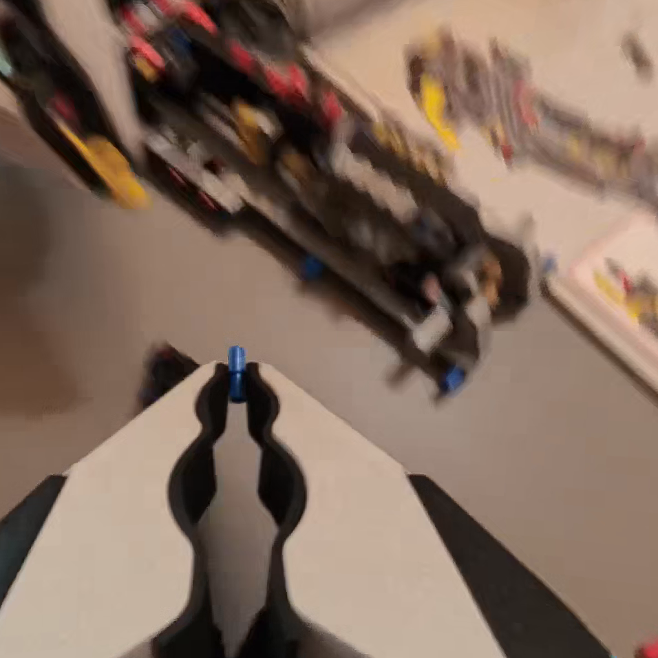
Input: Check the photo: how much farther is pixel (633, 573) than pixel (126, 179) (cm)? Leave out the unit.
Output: 5.0
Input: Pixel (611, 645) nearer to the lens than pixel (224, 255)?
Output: Yep
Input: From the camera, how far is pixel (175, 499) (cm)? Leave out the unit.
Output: 8.4
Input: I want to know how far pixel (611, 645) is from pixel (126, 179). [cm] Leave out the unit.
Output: 19.6
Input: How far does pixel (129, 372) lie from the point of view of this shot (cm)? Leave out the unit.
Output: 18.5
